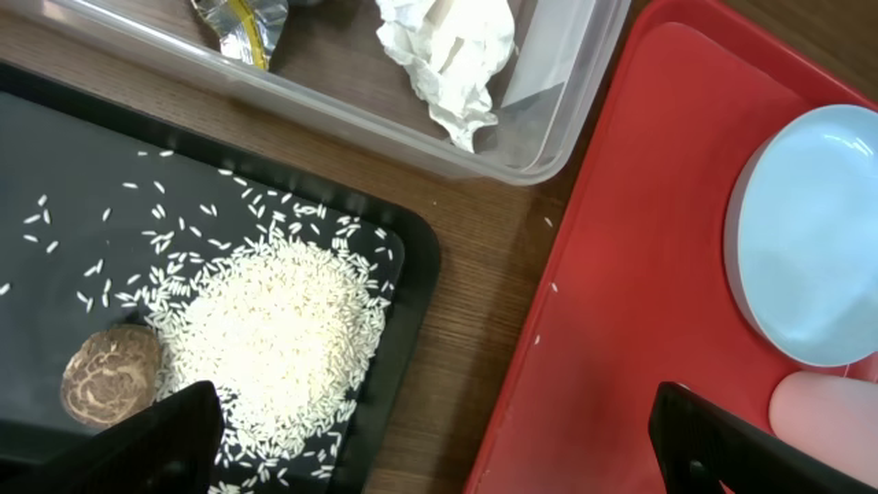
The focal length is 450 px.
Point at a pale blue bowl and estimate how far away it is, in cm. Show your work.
Position in the image: (803, 206)
Opposite edges: (801, 117), (801, 361)
Size in pixels = 361 - 117 = 244 px
True size ~ 17.3 cm
Depth = focal length * true size / size in pixels = 450 * 17.3 / 244 = 31.9 cm
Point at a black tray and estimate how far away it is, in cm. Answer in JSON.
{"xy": [47, 143], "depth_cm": 20.7}
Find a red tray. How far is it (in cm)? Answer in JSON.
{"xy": [638, 324], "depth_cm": 29.6}
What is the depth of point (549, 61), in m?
0.205
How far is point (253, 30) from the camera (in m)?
0.212
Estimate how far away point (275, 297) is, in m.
0.235
